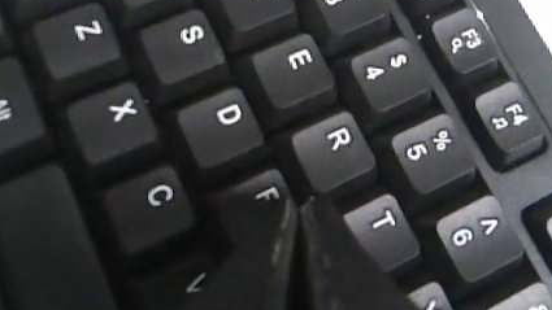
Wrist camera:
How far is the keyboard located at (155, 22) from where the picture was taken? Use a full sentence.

The distance between the lens and the keyboard is 13.7 cm.

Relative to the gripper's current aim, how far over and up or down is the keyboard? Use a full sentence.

To point right at the keyboard, I need to shift 3.0 cm to the left and 4.1 cm up.

